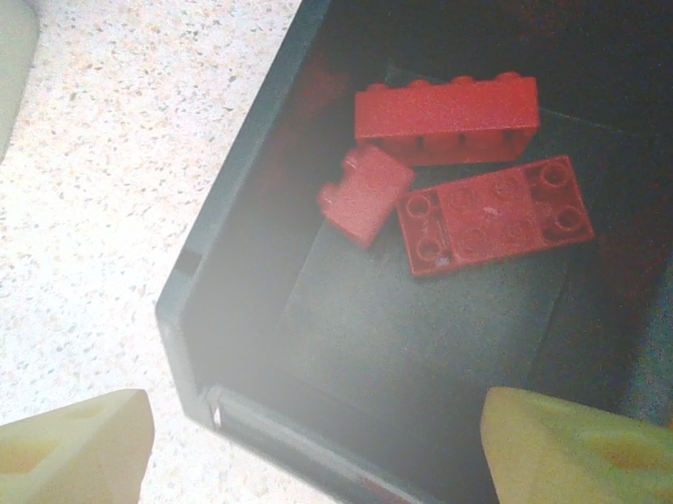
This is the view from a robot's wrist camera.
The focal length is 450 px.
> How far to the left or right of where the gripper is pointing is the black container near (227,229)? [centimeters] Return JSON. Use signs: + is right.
{"right_cm": -2.5}
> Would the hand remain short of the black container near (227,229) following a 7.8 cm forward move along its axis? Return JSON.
{"result": false}
